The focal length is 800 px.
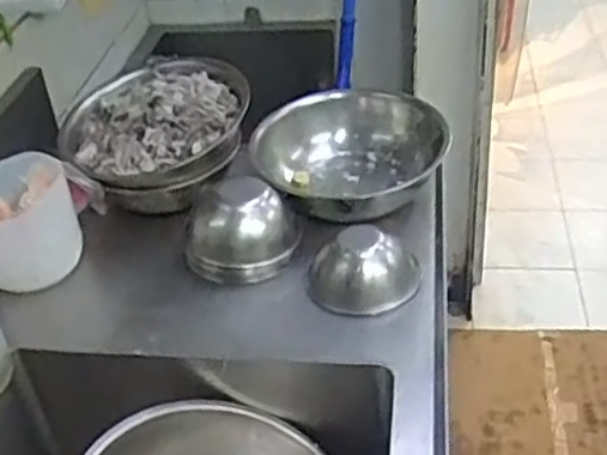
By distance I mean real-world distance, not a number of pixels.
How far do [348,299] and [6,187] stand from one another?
0.524 metres

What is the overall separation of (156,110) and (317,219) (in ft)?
1.008

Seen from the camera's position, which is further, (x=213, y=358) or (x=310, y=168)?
(x=310, y=168)

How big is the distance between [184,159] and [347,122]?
0.989 feet

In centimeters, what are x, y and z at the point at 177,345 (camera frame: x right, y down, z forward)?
(-16.1, 15.1, 102.5)

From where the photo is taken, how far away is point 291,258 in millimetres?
1144

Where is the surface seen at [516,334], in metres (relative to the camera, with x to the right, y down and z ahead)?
(0.571, 0.287, 2.167)

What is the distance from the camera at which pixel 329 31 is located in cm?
186.0

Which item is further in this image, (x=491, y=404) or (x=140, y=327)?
(x=491, y=404)

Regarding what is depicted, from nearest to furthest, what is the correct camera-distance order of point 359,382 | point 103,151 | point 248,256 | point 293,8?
1. point 359,382
2. point 248,256
3. point 103,151
4. point 293,8

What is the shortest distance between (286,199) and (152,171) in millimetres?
202

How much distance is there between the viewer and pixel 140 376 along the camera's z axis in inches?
40.95

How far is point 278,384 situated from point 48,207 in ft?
1.375

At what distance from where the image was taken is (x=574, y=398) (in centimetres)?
195.5

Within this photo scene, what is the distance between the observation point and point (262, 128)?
4.111 ft

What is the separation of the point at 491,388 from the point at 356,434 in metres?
1.047

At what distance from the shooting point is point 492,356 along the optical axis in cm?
217.2

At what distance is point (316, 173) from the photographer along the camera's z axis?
51.48 inches

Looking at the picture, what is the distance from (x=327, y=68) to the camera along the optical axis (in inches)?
76.49

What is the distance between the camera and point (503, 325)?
215.2cm

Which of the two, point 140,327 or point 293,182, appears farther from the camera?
point 293,182

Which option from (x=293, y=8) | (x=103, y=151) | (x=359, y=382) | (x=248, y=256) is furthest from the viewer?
(x=293, y=8)

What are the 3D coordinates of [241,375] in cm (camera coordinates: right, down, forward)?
(-7.9, 18.9, 102.2)
